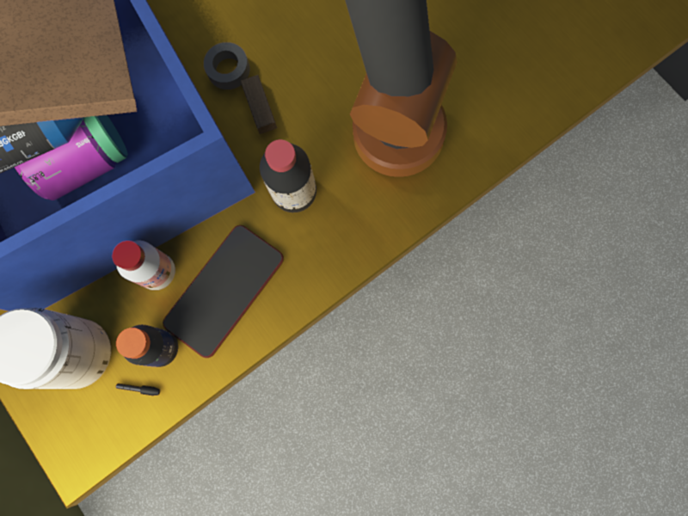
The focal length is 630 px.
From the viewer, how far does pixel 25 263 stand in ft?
2.011

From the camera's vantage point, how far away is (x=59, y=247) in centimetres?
62.0

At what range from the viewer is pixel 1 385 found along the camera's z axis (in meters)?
0.723

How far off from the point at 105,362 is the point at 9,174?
27.2 centimetres

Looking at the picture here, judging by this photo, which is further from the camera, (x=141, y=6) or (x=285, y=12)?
(x=285, y=12)

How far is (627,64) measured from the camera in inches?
30.43

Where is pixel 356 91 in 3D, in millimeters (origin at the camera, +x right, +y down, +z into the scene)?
(16, -207, 780)

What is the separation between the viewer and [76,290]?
0.740m

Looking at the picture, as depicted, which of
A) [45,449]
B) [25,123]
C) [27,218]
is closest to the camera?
[25,123]

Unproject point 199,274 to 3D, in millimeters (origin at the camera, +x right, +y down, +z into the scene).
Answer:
(-169, 20, 732)

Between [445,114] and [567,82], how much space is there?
15.5 cm

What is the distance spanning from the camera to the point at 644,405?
137.2cm

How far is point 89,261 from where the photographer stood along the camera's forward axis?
687mm

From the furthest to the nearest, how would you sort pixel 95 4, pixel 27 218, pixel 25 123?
pixel 27 218 > pixel 95 4 > pixel 25 123

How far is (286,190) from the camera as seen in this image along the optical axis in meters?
0.668

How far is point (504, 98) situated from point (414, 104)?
0.215 meters

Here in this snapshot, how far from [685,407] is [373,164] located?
3.425 ft

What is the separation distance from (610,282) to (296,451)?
804mm

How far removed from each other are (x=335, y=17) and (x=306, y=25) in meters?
0.039

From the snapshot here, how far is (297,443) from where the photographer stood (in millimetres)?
1385

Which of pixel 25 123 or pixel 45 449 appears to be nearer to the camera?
pixel 25 123

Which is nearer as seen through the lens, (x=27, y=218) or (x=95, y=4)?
(x=95, y=4)

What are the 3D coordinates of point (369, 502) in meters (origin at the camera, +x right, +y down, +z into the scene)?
(0.055, 0.528, 1.354)
